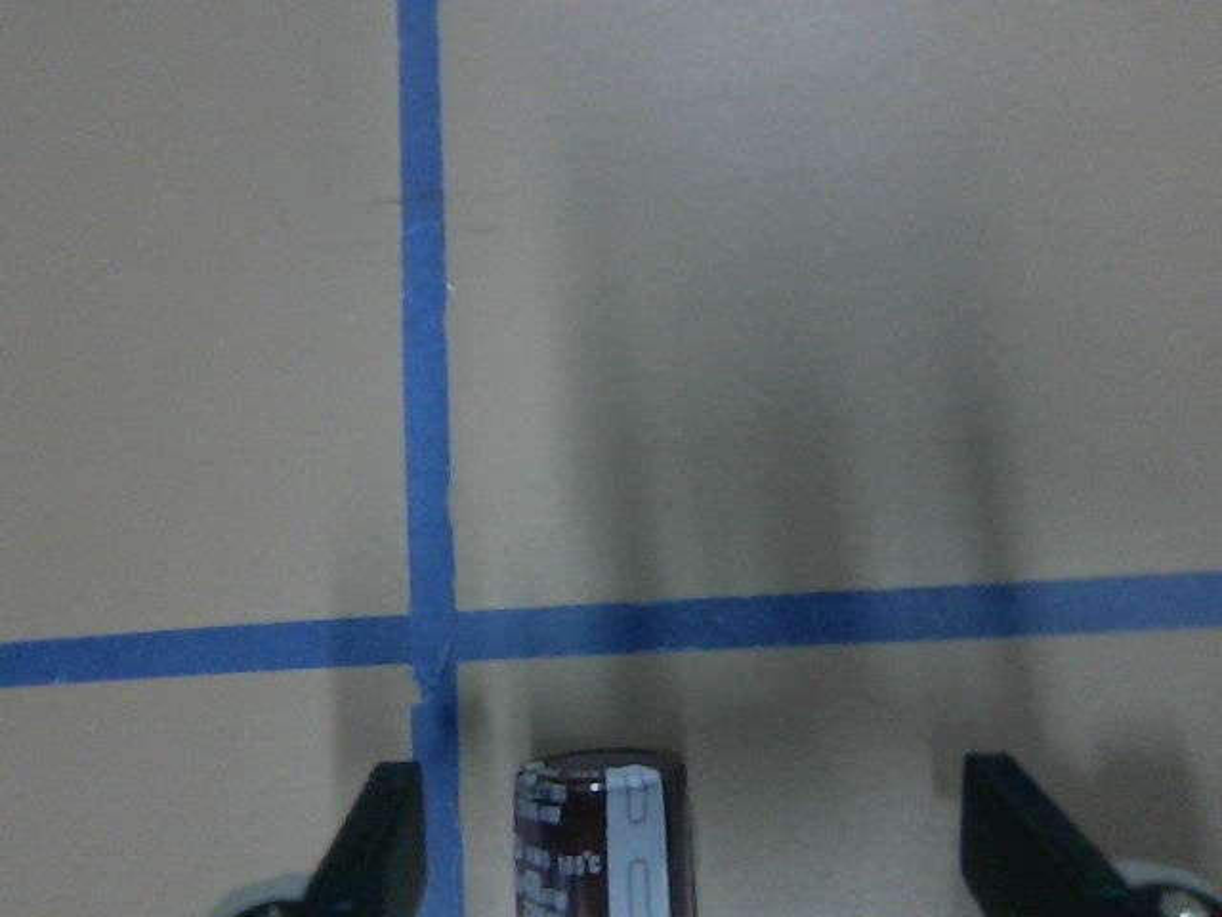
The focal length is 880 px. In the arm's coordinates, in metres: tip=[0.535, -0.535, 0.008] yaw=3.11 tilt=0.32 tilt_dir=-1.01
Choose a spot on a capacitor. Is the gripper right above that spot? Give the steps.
Capacitor: at (600, 812)
Going straight down, the gripper lands at: (684, 778)
Gap right in the image ≈ -0.011 m
Gap up in the image ≈ -0.001 m
Image right, in the arm's axes = (cos(yaw), sin(yaw)) = (cos(3.11), sin(3.11)) = (-1.000, 0.032)
Image up, in the arm's axes = (-sin(yaw), cos(yaw)) = (-0.032, -1.000)
Move = gap right × image right + gap up × image up = -0.011 × (-1.000, 0.032) + (-0.001) × (-0.032, -1.000) = (0.011, 0.001) m
Goal = tip + move = (0.535, -0.535) + (0.011, 0.001) = (0.546, -0.534) m
Length of the move = √(0.011² + 0.001²) = 0.011 m
Lined up (within 0.02 m)? 0.011 < 0.02, so yes
